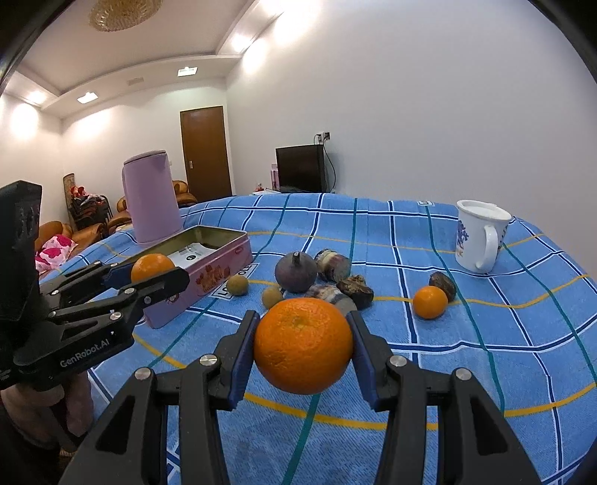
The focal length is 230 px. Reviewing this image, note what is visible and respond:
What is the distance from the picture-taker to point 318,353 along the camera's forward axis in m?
0.084

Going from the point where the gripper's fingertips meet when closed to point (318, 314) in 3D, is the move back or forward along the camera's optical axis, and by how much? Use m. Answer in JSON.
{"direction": "back", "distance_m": 0.033}

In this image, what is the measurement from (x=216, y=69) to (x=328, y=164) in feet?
10.928

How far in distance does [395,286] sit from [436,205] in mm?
252

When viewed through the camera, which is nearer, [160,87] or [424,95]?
[424,95]

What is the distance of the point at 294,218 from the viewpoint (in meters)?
0.476

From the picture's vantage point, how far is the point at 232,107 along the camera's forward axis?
3.418 m

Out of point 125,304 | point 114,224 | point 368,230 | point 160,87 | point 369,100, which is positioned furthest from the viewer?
point 160,87

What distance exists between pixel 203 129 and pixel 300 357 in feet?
15.468

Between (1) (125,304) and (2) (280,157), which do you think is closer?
(1) (125,304)

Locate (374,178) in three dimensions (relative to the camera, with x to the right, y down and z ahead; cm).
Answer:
(52.7, -56.8, 152.1)

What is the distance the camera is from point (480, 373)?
0.130 meters

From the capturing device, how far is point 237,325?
0.228 metres

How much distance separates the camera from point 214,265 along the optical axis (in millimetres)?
298

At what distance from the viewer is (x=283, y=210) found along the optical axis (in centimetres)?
49.6

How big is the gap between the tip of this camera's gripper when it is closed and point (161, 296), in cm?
9.4

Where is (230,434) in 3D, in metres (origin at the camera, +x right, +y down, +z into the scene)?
(-0.051, 0.126, 0.121)

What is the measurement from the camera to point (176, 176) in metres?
3.671

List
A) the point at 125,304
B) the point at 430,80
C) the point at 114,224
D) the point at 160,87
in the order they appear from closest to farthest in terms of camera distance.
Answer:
the point at 125,304 < the point at 430,80 < the point at 114,224 < the point at 160,87

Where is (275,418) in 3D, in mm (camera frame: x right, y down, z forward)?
(-19, 117, 136)

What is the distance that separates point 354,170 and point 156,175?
152.1 cm

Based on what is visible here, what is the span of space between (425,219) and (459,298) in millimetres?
208

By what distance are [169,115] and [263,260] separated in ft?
14.940

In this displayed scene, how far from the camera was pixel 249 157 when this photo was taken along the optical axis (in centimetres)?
328.3

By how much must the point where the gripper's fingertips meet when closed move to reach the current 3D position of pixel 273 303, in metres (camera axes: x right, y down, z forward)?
(-0.032, 0.015, 0.118)

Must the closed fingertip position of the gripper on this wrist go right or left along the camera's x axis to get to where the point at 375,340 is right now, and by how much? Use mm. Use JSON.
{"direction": "right", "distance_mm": 29}
